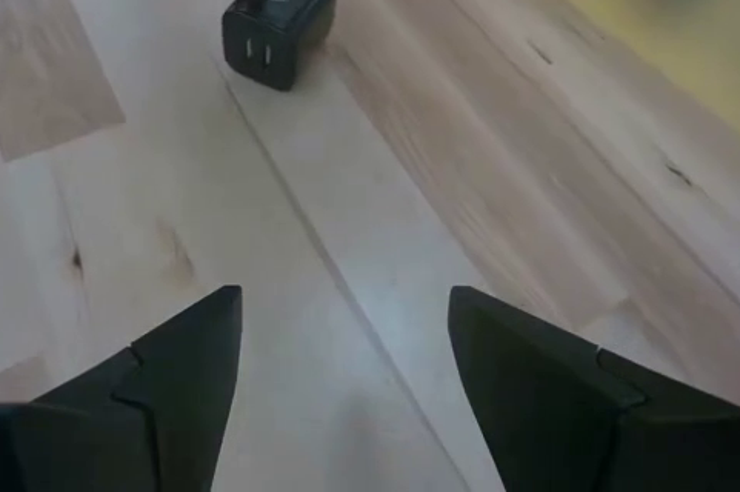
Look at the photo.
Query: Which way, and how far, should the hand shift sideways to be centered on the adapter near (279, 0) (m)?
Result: 0.019 metres left to line up with the adapter near (279, 0).
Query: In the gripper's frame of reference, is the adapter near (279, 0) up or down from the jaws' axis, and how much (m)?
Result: In the gripper's frame, the vertical correction needed to align with the adapter near (279, 0) is 0.066 metres up.
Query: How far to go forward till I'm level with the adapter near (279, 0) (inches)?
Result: About 4.2 inches along the axis.
